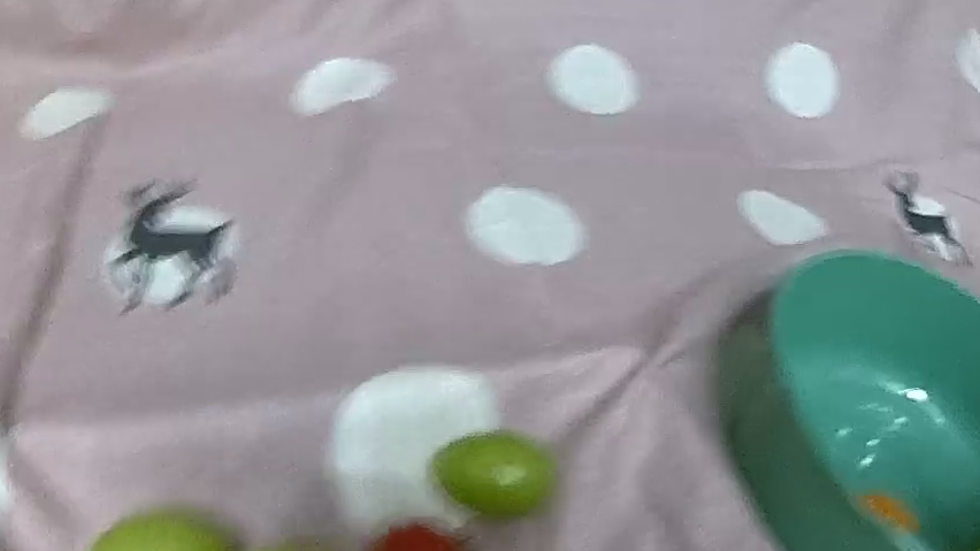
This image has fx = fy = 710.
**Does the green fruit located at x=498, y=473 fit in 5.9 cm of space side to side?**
yes

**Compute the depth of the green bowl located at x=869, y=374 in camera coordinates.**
37.8 cm

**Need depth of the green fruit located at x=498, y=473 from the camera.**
25.5 cm

